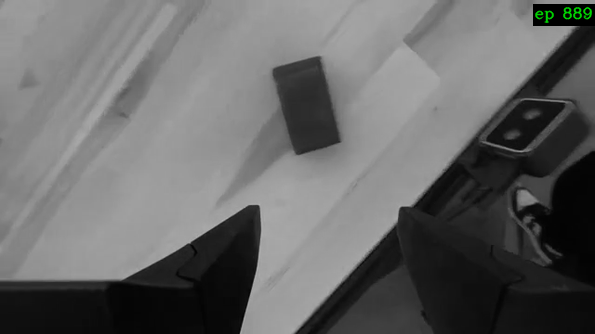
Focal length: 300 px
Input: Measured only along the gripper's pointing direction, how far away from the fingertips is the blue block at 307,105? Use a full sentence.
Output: The gripper's remaining advance to be level with the blue block at 307,105 is 11.4 centimetres.
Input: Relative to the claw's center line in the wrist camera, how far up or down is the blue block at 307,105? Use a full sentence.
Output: From the hand camera's perspective, the blue block at 307,105 is offset from the gripper centerline by 2.6 centimetres up.
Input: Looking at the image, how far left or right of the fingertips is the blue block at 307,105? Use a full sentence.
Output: Seen from the wrist camera, the blue block at 307,105 is offset from the fingertips by 0.5 centimetres to the left.
